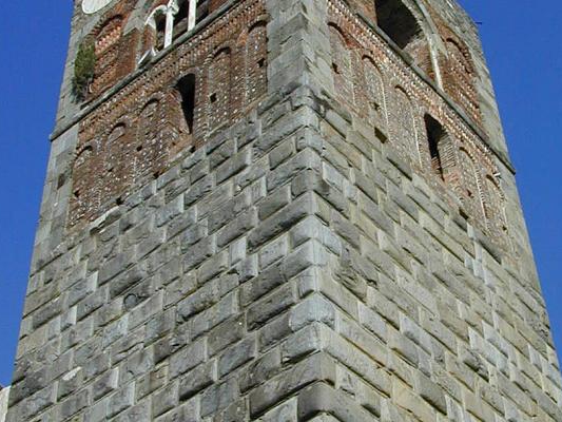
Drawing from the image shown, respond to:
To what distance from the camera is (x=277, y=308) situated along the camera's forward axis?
6791mm

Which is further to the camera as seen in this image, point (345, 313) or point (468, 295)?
point (468, 295)

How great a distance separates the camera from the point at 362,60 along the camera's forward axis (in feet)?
31.9

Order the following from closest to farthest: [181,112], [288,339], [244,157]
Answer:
[288,339] < [244,157] < [181,112]

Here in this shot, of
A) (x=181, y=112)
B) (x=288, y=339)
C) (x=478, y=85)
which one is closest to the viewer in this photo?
(x=288, y=339)

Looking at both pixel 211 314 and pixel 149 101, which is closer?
pixel 211 314

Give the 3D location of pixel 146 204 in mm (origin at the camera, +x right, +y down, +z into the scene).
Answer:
(-1002, -51, 8778)

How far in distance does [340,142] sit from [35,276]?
2758mm

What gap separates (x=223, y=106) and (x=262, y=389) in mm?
3126

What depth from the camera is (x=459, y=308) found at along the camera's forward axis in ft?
27.0

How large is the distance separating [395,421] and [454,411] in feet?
2.61

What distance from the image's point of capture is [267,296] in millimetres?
6937

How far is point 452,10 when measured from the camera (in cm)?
1293

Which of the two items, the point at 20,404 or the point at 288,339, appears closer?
the point at 288,339

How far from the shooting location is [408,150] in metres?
9.28

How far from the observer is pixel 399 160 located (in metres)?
8.88

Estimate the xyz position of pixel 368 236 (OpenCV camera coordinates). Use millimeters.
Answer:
(571, 169, 7664)

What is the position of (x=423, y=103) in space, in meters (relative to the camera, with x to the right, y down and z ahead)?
(1.25, -0.94, 10.32)

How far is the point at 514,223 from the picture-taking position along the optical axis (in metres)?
10.3

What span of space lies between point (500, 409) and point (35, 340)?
132 inches

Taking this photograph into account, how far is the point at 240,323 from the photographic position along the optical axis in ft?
22.9

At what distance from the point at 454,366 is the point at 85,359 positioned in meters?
2.47

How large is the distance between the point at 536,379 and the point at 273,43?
322 cm
